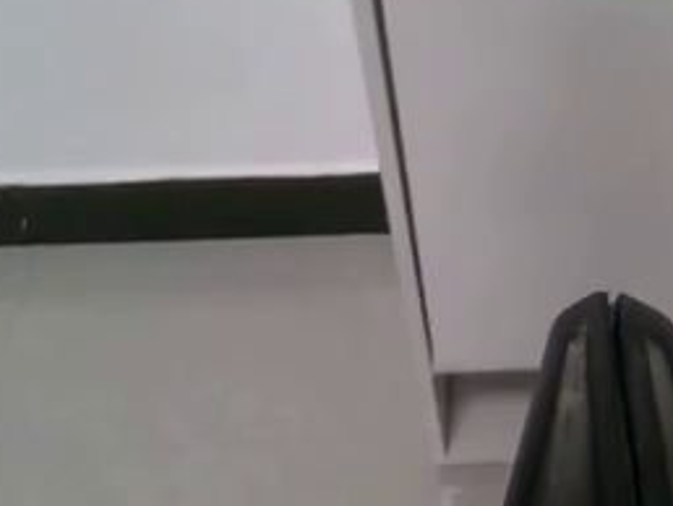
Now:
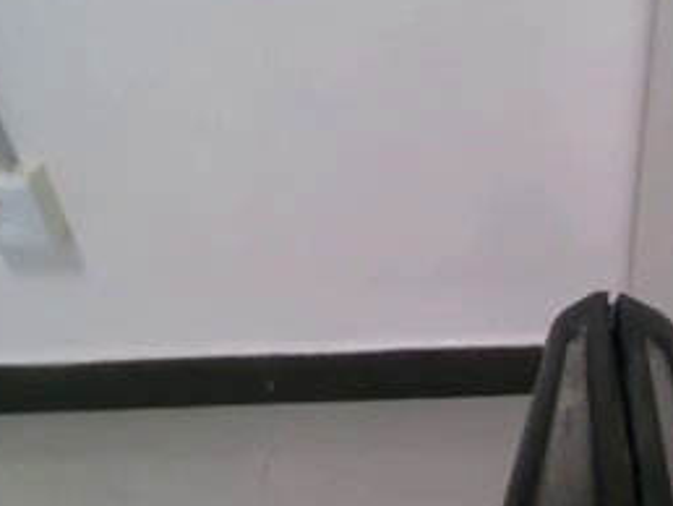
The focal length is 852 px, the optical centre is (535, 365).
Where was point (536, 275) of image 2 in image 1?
[298, 78]
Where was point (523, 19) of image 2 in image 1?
out of view
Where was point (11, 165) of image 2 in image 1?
out of view
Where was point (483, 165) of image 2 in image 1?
out of view
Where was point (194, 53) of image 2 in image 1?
out of view
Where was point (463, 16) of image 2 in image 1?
out of view
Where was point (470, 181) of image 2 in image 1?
out of view
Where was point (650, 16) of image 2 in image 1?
out of view
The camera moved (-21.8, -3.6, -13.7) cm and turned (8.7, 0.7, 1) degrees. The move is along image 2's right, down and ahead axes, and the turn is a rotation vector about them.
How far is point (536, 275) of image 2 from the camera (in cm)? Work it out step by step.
In image 1: (298, 78)
Lens distortion: small
With the camera's turn undone = (298, 78) rotated by (-8.7, -0.7, -1) degrees = (292, 219)
Disparity in x = 292 - 536 = -244 px
Pixels from centre = 292 - 535 = -243 px
Depth = (focal length * move right - pixels from centre * move ahead) / disparity = (852 * (-21.8) - (-243) * (-13.7)) / (-244) = (-18573.6 - 3329.1) / (-244) = -21902.7 / (-244) = 89.8 cm
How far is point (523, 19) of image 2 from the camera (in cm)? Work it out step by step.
In image 1: out of view, so can't triangulate
Depth ≈ 71.2 cm
